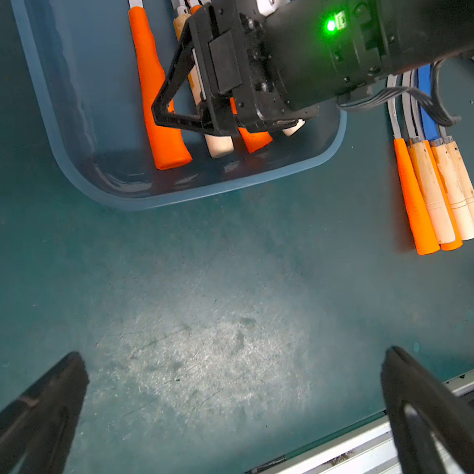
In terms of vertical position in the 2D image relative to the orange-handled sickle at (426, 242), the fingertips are further down.
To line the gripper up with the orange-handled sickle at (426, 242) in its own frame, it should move 10 inches right and 4 inches down.
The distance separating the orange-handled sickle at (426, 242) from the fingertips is 15 inches.
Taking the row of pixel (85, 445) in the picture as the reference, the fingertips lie above it.
